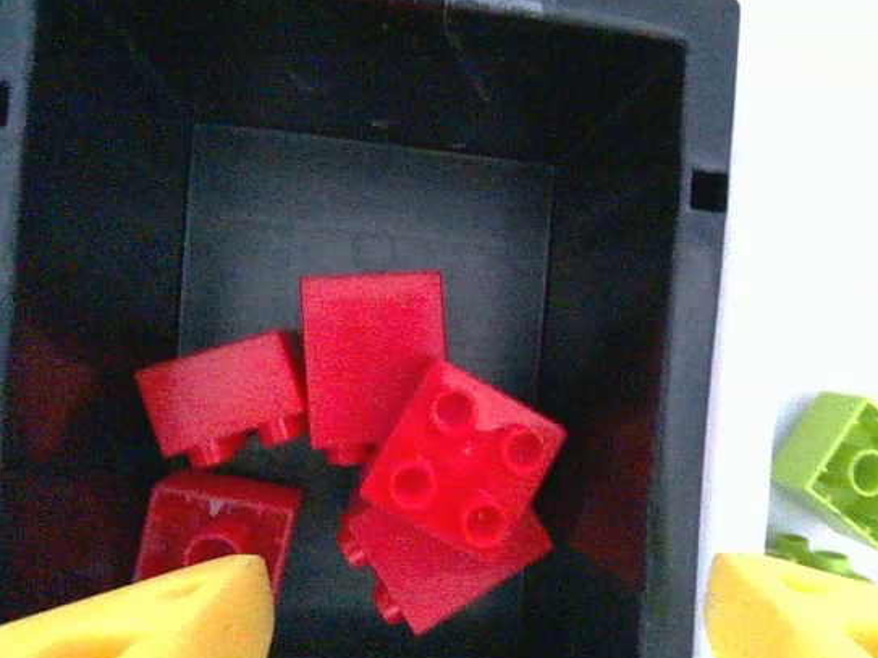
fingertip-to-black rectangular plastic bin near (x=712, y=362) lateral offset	Right 4 cm
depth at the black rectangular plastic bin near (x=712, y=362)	11 cm
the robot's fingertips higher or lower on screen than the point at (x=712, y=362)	Lower
